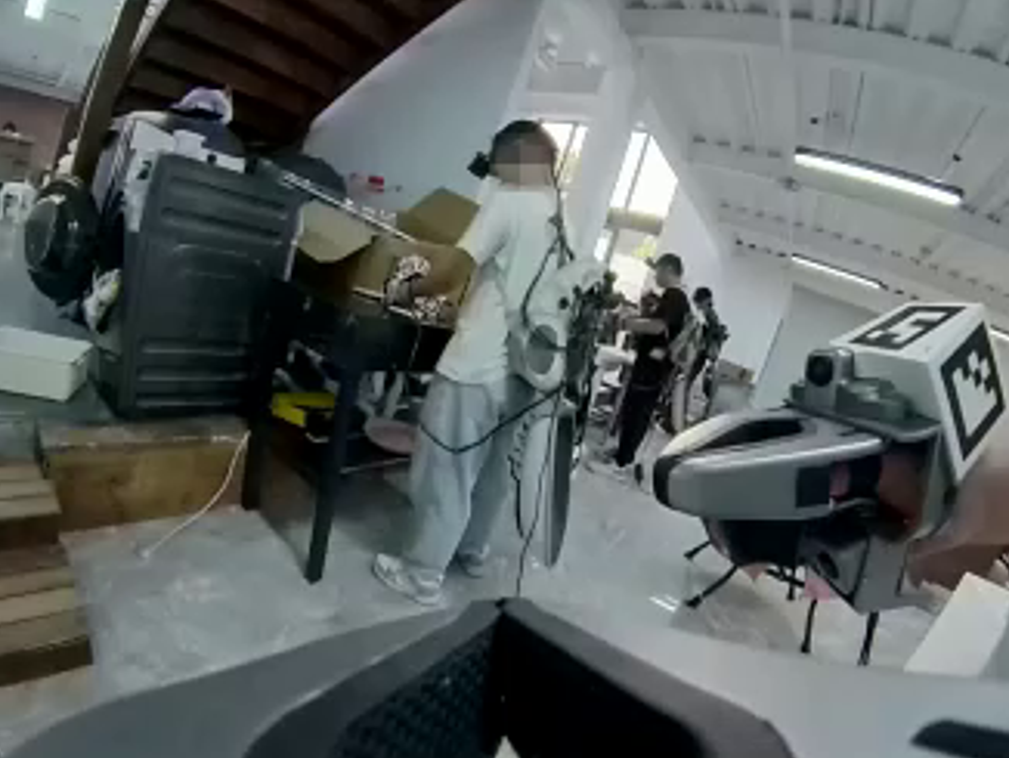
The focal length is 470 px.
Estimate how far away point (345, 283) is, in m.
1.659
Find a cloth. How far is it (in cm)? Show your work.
Pixel: (515, 233)
Edges: (455, 378), (529, 188)
Apparent size = sqrt((529 - 455)^2 + (378 - 188)^2) = 204 px
Actual size ≈ 53.9 cm
Distance = focal length * actual size / apparent size = 470 * 53.9 / 204 = 124.2 cm
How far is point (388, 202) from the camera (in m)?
1.824
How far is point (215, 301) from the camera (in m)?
1.382
